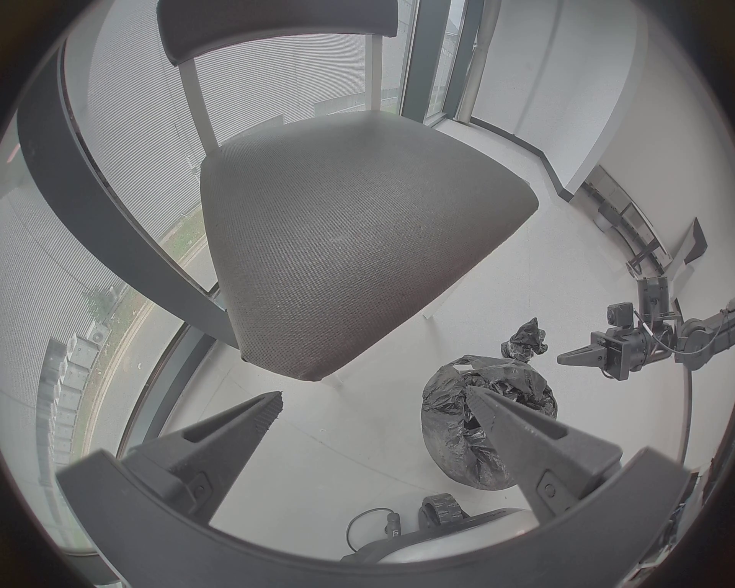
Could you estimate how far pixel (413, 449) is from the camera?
Approximately 16.2 in.
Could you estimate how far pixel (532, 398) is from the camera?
Approximately 10.5 in.
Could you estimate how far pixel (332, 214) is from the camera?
Approximately 5.6 in.
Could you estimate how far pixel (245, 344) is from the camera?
Approximately 3.9 in.
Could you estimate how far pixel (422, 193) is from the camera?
Approximately 6.4 in.
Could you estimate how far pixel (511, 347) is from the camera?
Approximately 18.9 in.
